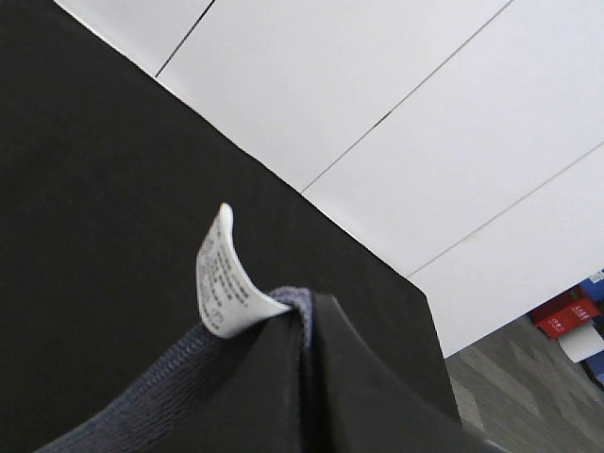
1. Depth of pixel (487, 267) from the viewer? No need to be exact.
124 centimeters
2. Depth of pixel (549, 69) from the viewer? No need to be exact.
94 centimeters
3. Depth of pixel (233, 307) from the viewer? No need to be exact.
11 centimeters
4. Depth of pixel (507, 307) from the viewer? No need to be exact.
134 centimeters
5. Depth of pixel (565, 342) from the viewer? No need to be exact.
531 centimeters
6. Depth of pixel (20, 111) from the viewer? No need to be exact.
62 centimeters
